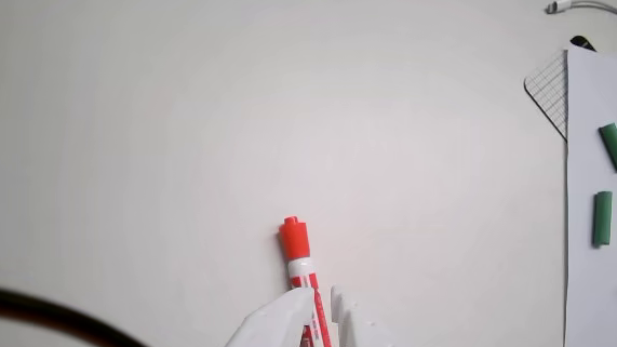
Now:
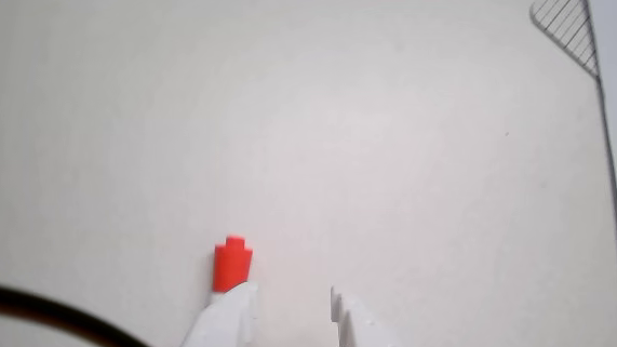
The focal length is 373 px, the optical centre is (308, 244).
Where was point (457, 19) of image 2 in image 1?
[468, 78]
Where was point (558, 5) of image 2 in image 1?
[545, 81]
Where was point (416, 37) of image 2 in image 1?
[436, 85]
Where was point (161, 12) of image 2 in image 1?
[251, 31]
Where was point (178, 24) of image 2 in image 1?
[263, 43]
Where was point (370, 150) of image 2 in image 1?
[391, 162]
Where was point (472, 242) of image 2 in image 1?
[457, 242]
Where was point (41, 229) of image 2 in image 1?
[138, 176]
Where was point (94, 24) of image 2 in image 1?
[199, 30]
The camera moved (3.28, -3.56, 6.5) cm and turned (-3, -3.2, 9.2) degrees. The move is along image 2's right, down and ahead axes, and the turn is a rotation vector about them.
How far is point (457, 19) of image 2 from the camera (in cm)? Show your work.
Same point in image 1: (468, 78)
Lens distortion: small
With the camera's turn undone = (468, 78) rotated by (3, 3.2, -9.2) degrees = (466, 23)
Shift in x = 466 − 457 = 9 px, too small to triangulate
Estimated depth ≈ 24.4 cm
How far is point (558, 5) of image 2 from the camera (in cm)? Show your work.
Same point in image 1: (545, 81)
Lens distortion: small
With the camera's turn undone = (545, 81) rotated by (3, 3.2, -9.2) degrees = (549, 10)
Shift in x = 549 − 558 = -9 px, too small to triangulate
Estimated depth ≈ 25.2 cm
